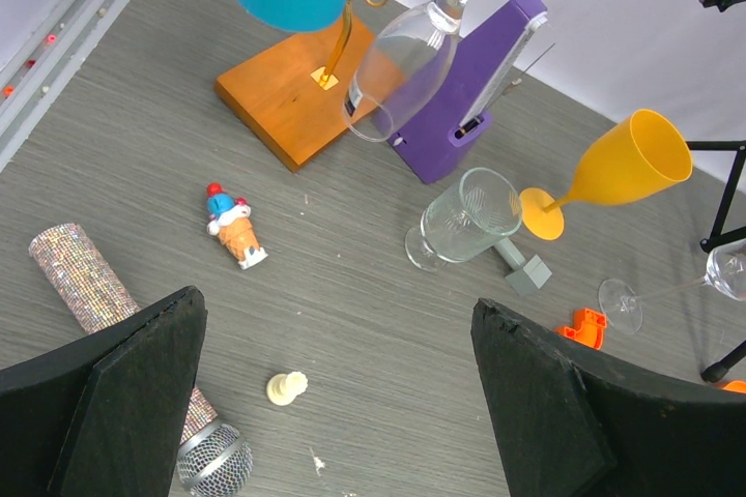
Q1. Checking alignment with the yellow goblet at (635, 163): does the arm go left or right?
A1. right

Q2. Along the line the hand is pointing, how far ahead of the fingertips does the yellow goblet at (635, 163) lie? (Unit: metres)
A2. 0.256 m

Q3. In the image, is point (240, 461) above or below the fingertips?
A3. below

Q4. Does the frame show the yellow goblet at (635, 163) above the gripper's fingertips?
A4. yes

